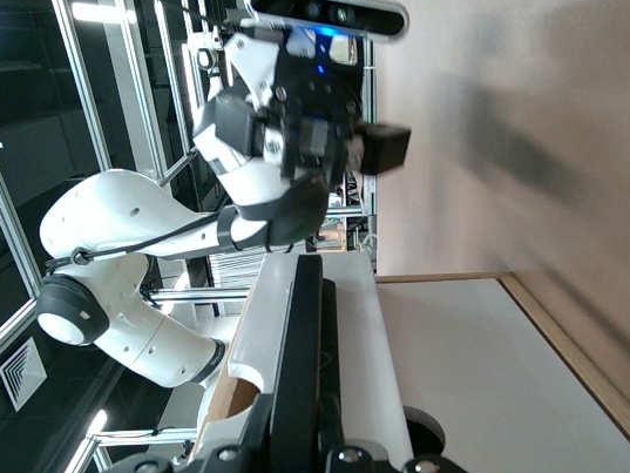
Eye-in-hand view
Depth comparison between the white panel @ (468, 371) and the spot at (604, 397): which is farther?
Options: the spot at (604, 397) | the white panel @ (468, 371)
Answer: the white panel @ (468, 371)
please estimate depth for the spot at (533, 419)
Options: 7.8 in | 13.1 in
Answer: 7.8 in
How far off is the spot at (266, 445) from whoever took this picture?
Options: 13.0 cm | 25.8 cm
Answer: 13.0 cm
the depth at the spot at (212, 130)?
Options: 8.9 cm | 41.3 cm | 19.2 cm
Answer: 41.3 cm
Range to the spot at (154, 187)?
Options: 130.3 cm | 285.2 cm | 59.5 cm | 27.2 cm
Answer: 59.5 cm
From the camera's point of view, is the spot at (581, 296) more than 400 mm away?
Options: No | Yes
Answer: No
